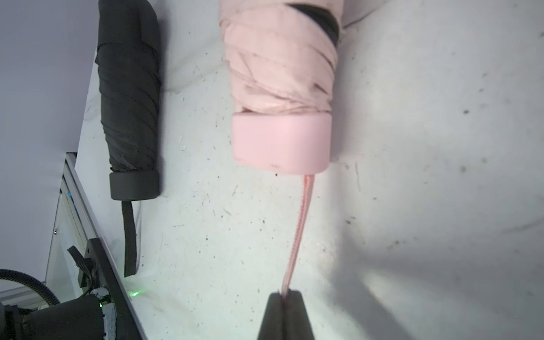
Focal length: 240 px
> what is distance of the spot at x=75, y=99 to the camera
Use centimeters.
42.2 centimetres
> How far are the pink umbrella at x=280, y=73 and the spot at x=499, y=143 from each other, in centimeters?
7.4 centimetres
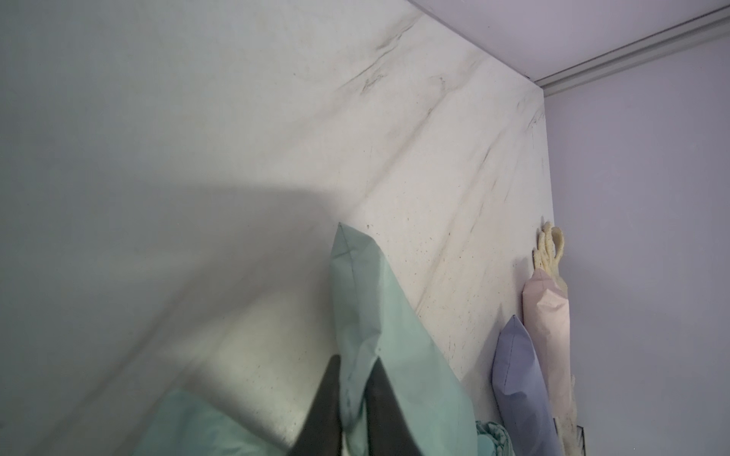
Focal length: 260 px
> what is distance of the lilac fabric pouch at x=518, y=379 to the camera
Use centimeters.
25.4 centimetres
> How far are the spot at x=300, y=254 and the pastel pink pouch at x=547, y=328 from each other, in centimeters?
35.1 centimetres
